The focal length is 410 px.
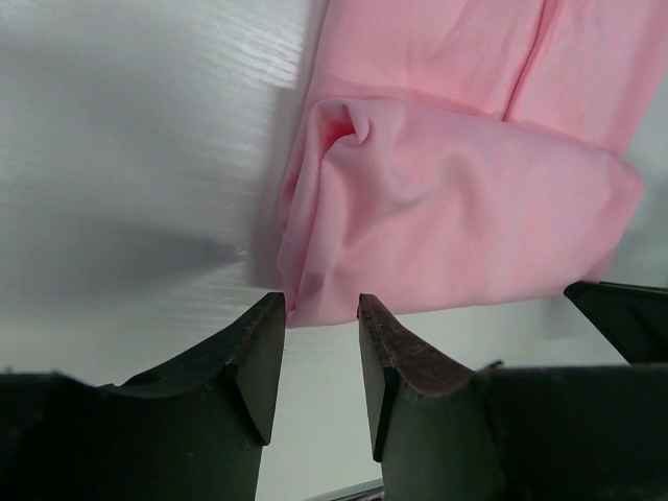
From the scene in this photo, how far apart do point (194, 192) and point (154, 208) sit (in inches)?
0.56

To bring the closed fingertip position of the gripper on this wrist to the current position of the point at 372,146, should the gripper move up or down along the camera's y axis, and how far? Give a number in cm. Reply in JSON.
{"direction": "up", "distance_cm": 5.3}

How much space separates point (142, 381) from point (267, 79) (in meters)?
0.107

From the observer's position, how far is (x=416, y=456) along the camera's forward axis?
60mm

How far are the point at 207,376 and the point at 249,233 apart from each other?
0.300ft

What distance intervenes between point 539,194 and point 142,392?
193 mm

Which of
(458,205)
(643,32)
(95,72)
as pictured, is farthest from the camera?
(643,32)

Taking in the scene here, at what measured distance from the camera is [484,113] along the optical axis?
179 millimetres

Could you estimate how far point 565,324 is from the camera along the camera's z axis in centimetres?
33.9

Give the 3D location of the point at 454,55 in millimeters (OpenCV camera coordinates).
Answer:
(46, -78, 157)

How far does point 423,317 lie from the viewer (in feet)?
0.777

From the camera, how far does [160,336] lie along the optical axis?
0.522 feet

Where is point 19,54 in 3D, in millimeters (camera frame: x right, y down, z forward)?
(-83, -52, 105)

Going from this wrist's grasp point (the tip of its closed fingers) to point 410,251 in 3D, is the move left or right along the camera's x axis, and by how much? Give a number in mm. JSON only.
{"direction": "right", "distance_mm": 37}

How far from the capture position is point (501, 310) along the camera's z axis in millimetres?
277

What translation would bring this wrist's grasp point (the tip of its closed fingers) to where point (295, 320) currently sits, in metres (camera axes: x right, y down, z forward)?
(-0.010, 0.009, 0.009)

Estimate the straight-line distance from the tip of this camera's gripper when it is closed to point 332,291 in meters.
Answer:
0.010

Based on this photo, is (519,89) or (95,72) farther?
(519,89)

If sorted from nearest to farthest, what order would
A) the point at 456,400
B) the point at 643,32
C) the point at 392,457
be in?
the point at 456,400 → the point at 392,457 → the point at 643,32

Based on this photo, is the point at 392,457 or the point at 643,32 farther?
the point at 643,32

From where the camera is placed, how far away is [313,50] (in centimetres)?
14.2

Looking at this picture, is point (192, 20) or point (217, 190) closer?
point (192, 20)

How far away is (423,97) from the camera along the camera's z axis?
16.1cm

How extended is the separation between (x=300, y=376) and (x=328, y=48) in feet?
0.488

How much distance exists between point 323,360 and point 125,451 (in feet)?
0.543

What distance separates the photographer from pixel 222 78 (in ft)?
0.432

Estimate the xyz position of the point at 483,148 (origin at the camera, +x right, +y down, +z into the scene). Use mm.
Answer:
(60, -44, 167)
